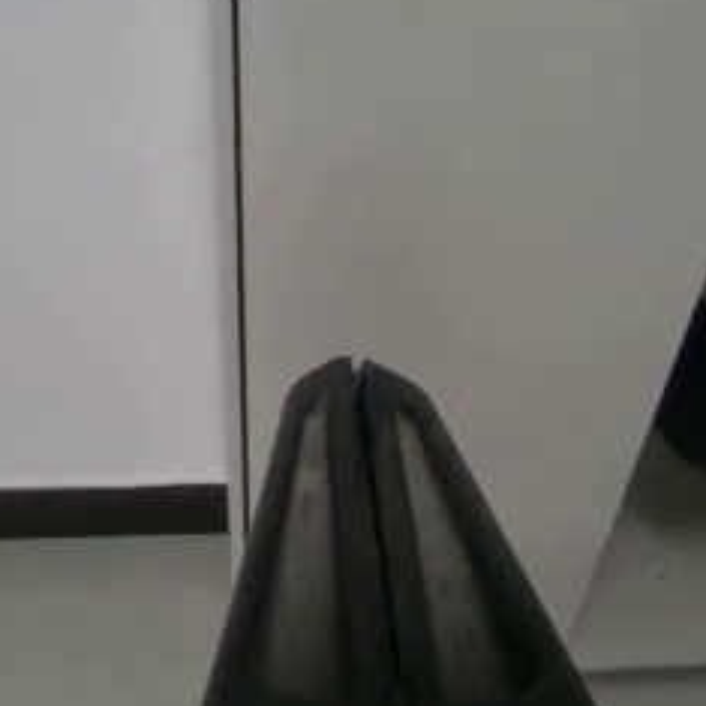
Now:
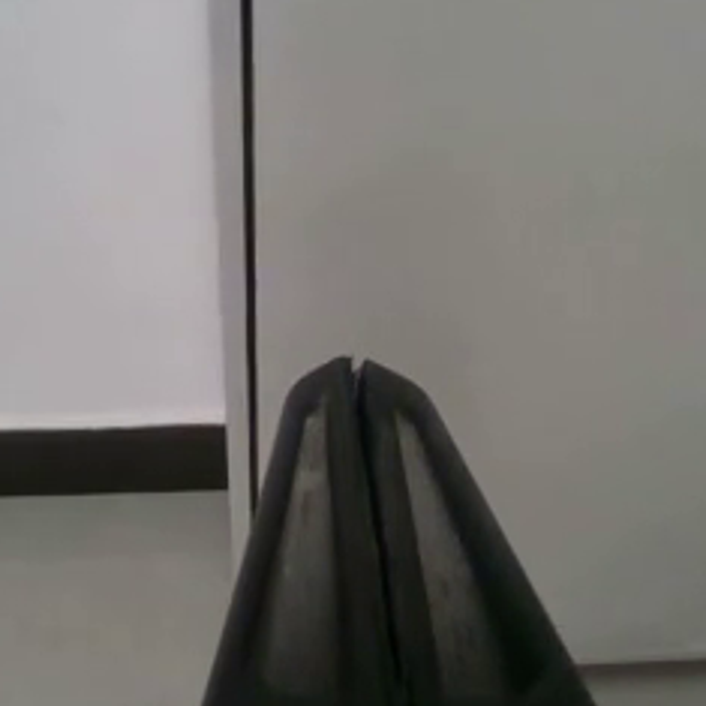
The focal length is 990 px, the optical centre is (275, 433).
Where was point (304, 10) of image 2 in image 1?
[284, 316]
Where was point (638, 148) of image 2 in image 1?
[486, 374]
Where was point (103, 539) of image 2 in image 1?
[133, 572]
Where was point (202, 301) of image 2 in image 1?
[212, 395]
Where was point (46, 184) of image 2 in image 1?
[97, 316]
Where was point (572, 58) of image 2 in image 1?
[441, 333]
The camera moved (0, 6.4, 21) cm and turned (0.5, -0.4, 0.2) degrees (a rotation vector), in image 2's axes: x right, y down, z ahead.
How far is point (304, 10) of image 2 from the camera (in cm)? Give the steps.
Same point in image 1: (284, 316)
Lens distortion: small
With the camera's turn undone = (284, 316) rotated by (-0.5, 0.4, -0.2) degrees = (291, 325)
Parallax in y = 325 − 10 = 315 px
Pixels from centre = 325 − 433 = -108 px
Depth = (focal length × move down − pixels from centre × move ahead) / parallax = (990 × 6.4 − (-108) × 21) / 315 = (6336 − (-2268)) / 315 = 8604 / 315 = 27.3 cm
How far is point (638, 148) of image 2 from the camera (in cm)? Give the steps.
Same point in image 1: (486, 374)
Lens distortion: small
With the camera's turn undone = (486, 374) rotated by (-0.5, 0.4, -0.2) degrees = (493, 382)
Parallax in y = 382 − 148 = 234 px
Pixels from centre = 382 − 433 = -51 px
Depth = (focal length × move down − pixels from centre × move ahead) / parallax = (990 × 6.4 − (-51) × 21) / 234 = (6336 − (-1071)) / 234 = 7407 / 234 = 31.7 cm
